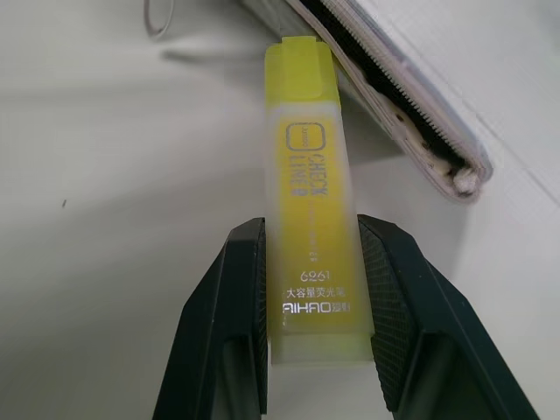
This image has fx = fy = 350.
Is point 339,316 at less than 3 centimetres from the camera? -> no
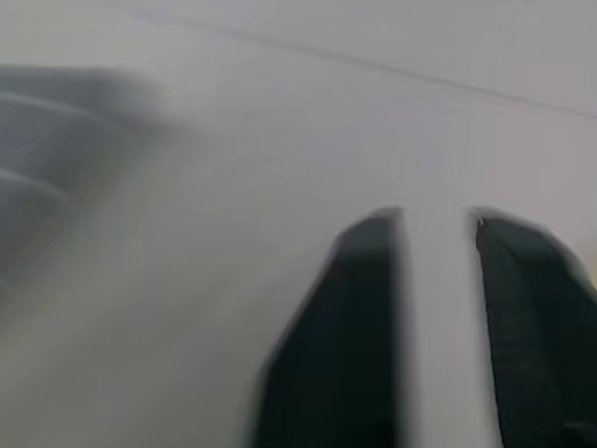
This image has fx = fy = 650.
Is point 331,280 at less than 3.6 centimetres from the camera? -> no
